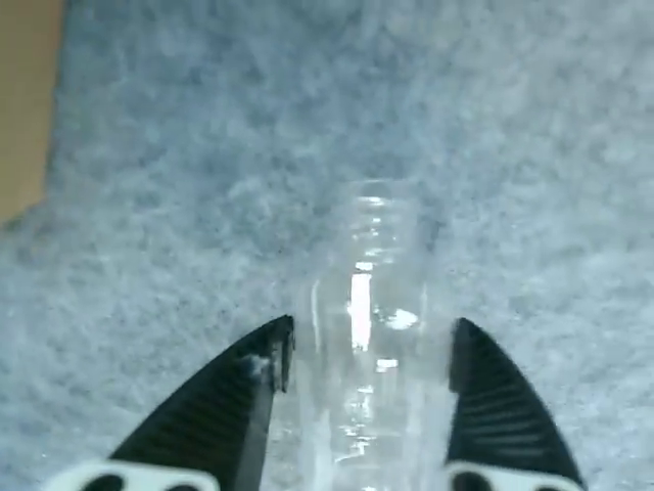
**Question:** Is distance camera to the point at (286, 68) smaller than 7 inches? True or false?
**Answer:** true

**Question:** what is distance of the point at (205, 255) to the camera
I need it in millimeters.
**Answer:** That's 138 millimeters.

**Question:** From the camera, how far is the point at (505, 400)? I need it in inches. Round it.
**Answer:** Roughly 4 inches.

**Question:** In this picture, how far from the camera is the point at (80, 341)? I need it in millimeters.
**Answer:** Roughly 158 millimeters.

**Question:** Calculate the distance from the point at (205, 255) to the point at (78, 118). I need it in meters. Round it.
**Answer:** That's roughly 0.05 meters.

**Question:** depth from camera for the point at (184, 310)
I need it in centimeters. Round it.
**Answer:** Close to 15 centimeters.

